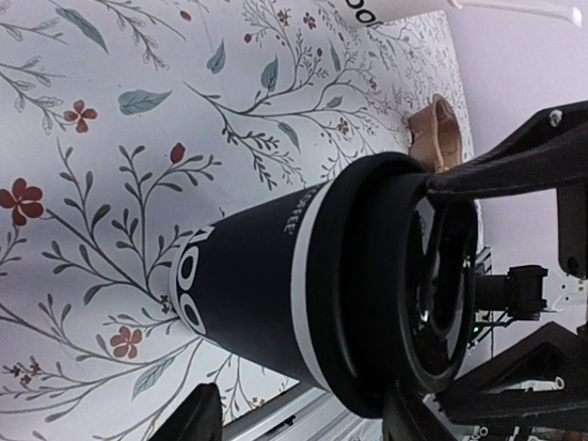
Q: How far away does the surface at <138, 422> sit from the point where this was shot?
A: Roughly 14.6 cm.
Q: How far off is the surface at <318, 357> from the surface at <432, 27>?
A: Roughly 67.2 cm.
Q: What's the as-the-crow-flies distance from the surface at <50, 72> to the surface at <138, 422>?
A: Roughly 16.7 cm.
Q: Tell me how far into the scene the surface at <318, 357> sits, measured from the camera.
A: Roughly 8.8 cm.
